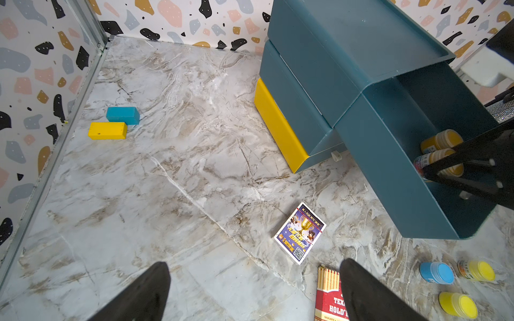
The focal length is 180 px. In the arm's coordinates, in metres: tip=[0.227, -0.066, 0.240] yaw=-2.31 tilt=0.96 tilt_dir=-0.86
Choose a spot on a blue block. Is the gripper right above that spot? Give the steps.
Blue block: pixel (125, 115)
Going straight down, the gripper lands at: (230, 266)
Gap right in the image ≈ -0.221 m
Gap up in the image ≈ 0.247 m
Image right, in the arm's axes = (cos(yaw), sin(yaw)) = (cos(-2.31), sin(-2.31)) = (-0.674, -0.739)
Image up, in the arm's axes = (-sin(yaw), cos(yaw)) = (0.739, -0.674)
Move = gap right · image right + gap up · image up = -0.221 · (-0.674, -0.739) + 0.247 · (0.739, -0.674) = (0.331, -0.003) m
Target = tip + move = (0.227, -0.066) + (0.331, -0.003) = (0.558, -0.069) m
Length of the move = √(0.331² + (-0.003)²) = 0.331 m
Lined up (within 0.02 m)? 0.331 ≥ 0.02, so no
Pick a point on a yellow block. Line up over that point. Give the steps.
Yellow block: pixel (102, 130)
Going straight down, the gripper lands at: (230, 266)
Gap right in the image ≈ -0.258 m
Gap up in the image ≈ 0.216 m
Image right, in the arm's axes = (cos(yaw), sin(yaw)) = (cos(-2.31), sin(-2.31)) = (-0.674, -0.739)
Image up, in the arm's axes = (-sin(yaw), cos(yaw)) = (0.739, -0.674)
Move = gap right · image right + gap up · image up = -0.258 · (-0.674, -0.739) + 0.216 · (0.739, -0.674) = (0.334, 0.045) m
Target = tip + move = (0.227, -0.066) + (0.334, 0.045) = (0.561, -0.021) m
Length of the move = √(0.334² + 0.045²) = 0.337 m
Lined up before moving (within 0.02 m)? 0.337 ≥ 0.02, so no
